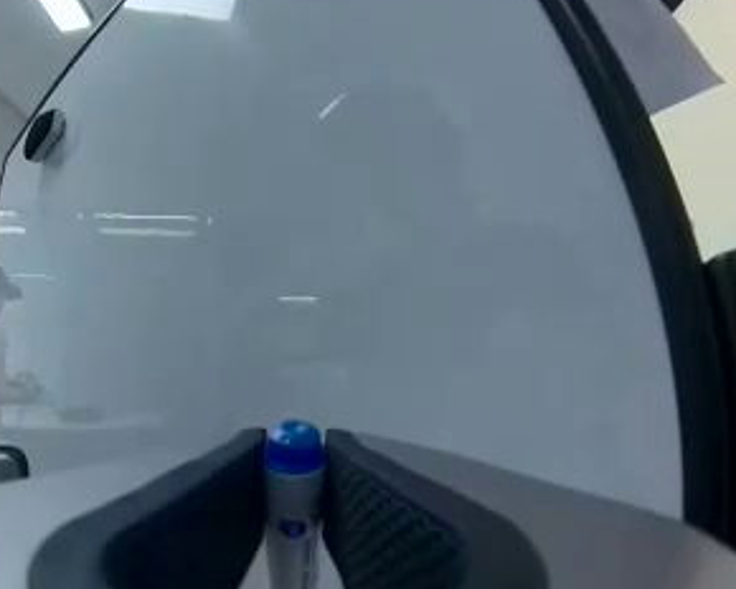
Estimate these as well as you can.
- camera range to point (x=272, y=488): 10.2 centimetres.
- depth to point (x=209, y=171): 26.9 centimetres.
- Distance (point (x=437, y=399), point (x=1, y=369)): 79.0 centimetres.
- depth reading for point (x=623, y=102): 14.6 centimetres.
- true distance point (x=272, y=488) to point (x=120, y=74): 54.2 centimetres.
